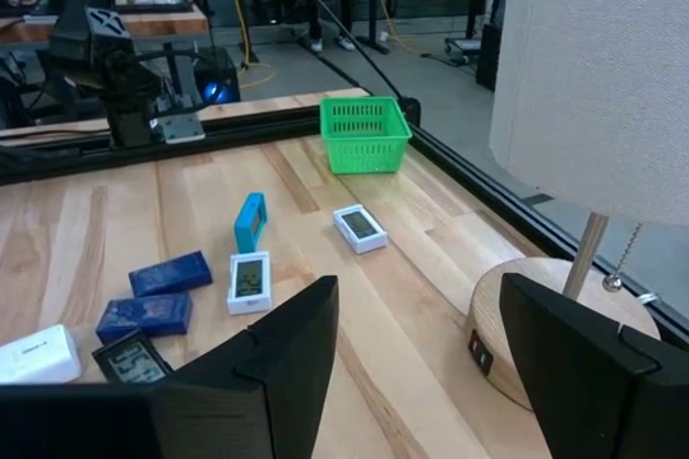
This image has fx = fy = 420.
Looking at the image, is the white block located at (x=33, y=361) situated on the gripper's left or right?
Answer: That's left.
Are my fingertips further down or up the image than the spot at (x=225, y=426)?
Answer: In the image, the fingertips appear further up.
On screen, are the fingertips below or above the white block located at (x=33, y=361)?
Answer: The fingertips appear above the white block located at (x=33, y=361) in the picture.
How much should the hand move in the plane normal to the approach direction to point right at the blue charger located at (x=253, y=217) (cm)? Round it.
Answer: It's 15 cm left and 8 cm down in the gripper's frame.
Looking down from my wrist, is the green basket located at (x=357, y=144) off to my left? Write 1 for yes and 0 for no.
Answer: 1
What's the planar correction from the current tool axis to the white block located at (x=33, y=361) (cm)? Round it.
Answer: To line the gripper up with the white block located at (x=33, y=361) in its own frame, it should move 25 cm left and 12 cm down.
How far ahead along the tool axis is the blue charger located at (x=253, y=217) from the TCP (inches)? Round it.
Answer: Roughly 12 in ahead of the tips.
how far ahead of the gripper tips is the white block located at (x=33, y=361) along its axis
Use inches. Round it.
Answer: About 5 in.
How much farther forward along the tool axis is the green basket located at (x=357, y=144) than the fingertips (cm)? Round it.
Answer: 43 cm more.
